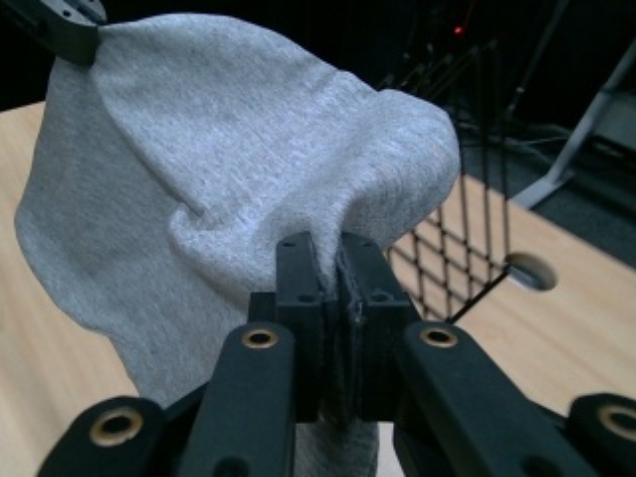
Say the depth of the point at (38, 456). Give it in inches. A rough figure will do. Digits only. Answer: 10
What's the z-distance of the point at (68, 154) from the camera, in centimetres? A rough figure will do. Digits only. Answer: 19
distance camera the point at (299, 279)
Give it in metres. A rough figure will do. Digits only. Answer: 0.09
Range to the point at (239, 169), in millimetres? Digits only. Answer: 168
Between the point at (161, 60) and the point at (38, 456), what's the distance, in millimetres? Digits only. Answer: 244
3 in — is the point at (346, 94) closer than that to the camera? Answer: no
